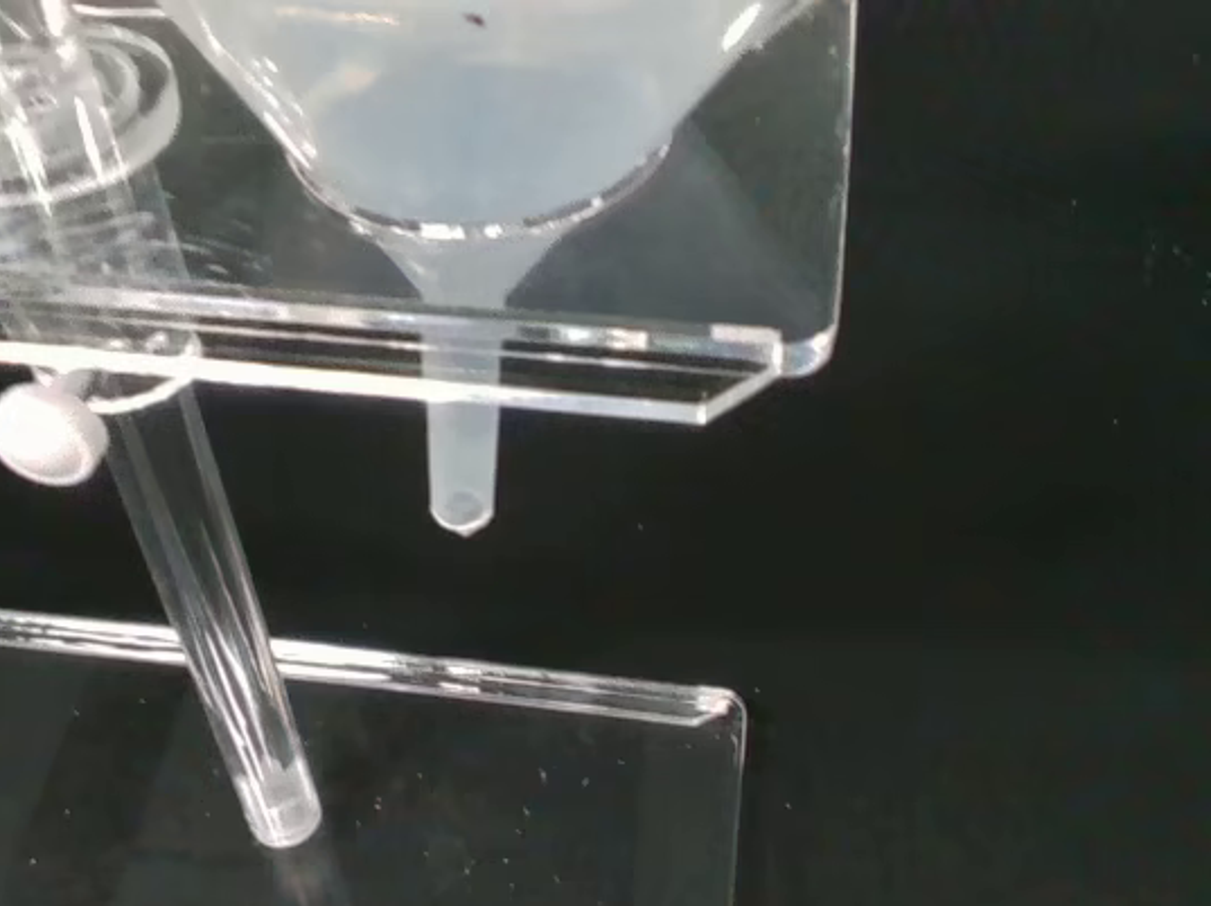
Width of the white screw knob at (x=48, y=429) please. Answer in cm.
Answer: 1.3 cm.
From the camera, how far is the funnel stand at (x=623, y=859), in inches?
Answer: 11.8 in.
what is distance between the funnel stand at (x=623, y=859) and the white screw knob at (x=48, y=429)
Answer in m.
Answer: 0.171 m.
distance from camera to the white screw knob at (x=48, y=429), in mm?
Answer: 177 mm.
